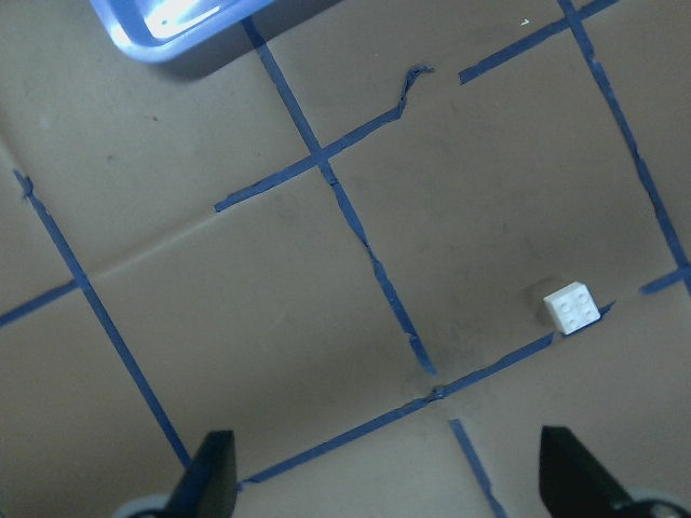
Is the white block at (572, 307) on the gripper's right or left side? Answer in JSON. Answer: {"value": "right"}
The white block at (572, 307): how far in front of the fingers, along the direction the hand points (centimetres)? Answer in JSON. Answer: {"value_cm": 26.5}
